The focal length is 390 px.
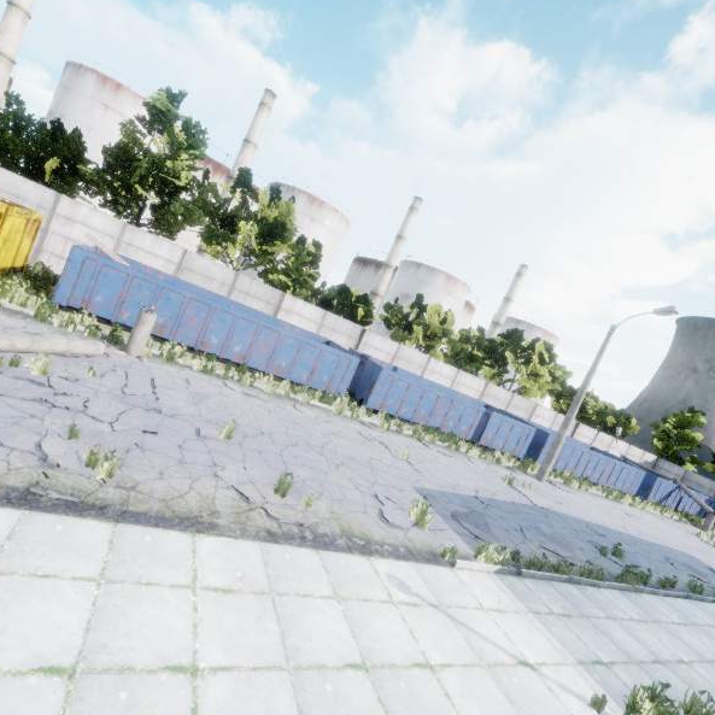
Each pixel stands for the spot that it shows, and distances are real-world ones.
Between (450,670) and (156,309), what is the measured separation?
14.0m

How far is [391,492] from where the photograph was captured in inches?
402

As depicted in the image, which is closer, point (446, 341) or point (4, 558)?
point (4, 558)

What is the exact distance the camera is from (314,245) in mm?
30776

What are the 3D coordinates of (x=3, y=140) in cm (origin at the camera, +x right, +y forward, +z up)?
(-1974, 2089, 1209)

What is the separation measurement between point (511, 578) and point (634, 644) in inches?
100.0

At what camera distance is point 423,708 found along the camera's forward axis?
14.5 feet

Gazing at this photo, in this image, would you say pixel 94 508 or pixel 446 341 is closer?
pixel 94 508

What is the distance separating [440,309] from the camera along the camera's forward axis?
30.7 meters

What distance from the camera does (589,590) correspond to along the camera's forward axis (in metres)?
9.64

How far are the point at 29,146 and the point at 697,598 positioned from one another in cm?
3803

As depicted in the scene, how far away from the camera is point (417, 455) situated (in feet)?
49.5

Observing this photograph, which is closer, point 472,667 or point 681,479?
point 472,667

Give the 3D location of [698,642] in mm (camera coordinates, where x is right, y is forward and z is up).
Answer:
(8132, 9492, -6779)

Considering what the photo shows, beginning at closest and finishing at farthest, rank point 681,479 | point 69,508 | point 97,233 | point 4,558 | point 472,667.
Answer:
point 4,558 < point 69,508 < point 472,667 < point 97,233 < point 681,479

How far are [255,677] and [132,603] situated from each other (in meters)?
1.49

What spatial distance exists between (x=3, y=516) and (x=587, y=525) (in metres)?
18.3

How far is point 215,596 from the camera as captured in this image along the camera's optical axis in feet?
15.2

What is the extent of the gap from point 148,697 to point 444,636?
4052 millimetres

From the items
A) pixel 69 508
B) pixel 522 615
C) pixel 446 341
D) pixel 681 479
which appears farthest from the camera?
pixel 681 479

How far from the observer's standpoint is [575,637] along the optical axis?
7.29 metres

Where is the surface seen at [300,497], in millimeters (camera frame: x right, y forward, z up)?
(-1139, 7772, -2797)

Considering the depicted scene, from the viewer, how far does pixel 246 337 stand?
1581 centimetres
